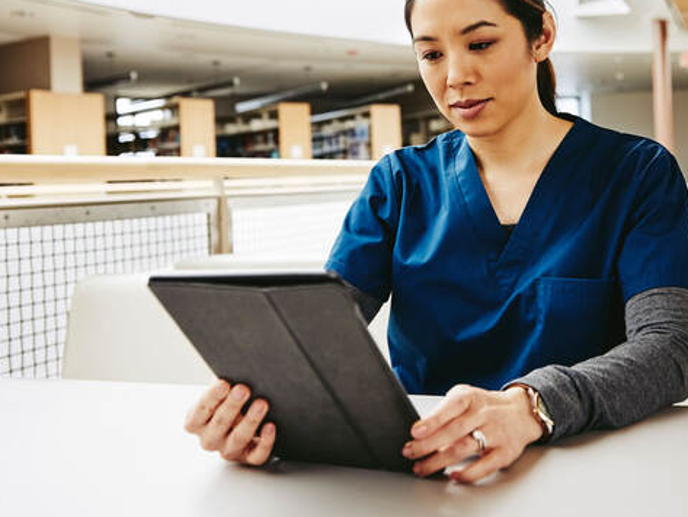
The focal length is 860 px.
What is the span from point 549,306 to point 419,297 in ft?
0.56

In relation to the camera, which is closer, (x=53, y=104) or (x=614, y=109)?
(x=53, y=104)

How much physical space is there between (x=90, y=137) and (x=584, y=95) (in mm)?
12604

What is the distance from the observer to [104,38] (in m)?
10.3

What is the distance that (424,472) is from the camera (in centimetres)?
67

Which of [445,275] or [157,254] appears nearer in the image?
[445,275]

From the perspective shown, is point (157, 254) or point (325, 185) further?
point (325, 185)

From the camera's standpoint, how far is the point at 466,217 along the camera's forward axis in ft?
3.70

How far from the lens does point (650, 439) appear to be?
0.76m

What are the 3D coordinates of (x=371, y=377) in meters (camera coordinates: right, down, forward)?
(0.02, 0.09, 0.64)

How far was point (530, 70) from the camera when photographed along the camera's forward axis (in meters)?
1.15

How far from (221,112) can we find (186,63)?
3575 mm

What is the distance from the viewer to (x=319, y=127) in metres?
15.8

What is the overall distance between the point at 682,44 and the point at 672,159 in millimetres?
13471

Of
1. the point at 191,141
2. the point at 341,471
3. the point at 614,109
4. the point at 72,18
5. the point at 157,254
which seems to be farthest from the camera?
the point at 614,109

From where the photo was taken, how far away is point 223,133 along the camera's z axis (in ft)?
48.7

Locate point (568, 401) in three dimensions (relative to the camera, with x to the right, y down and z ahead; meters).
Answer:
(0.20, 0.13, 0.76)

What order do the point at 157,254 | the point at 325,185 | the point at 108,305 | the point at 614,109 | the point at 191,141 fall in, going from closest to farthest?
1. the point at 108,305
2. the point at 157,254
3. the point at 325,185
4. the point at 191,141
5. the point at 614,109

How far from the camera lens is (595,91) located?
1889cm

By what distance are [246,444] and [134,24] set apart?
9.55 metres

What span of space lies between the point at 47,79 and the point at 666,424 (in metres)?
10.2

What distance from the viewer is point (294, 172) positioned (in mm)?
2437

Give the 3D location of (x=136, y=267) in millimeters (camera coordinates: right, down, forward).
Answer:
(-570, 24, 2316)
